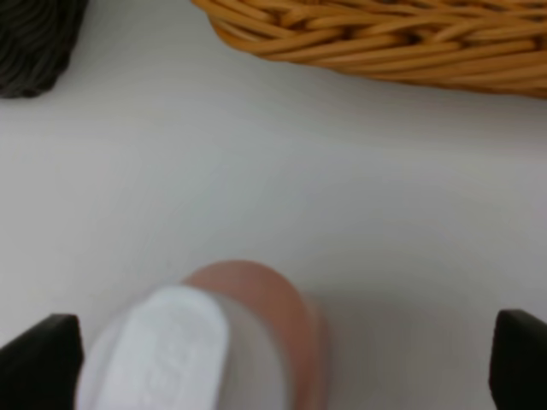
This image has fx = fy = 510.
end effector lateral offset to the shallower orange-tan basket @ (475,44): 4.2 centimeters right
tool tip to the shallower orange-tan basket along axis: 2.5 centimeters
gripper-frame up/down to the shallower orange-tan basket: 6.3 centimeters up
